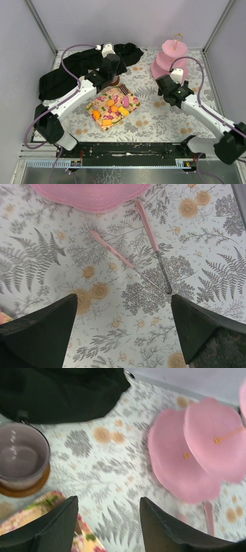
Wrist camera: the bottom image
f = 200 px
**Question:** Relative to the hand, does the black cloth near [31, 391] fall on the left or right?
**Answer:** left

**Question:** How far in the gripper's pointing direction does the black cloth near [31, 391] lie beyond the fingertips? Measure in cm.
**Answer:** 24.3cm

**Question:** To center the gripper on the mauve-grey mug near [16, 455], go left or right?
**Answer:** left

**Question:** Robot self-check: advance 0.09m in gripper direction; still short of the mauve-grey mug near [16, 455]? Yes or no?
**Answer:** yes

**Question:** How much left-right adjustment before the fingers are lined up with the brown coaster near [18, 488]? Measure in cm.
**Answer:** left: 15.7cm

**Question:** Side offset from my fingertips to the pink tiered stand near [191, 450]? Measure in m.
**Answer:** right: 0.159m

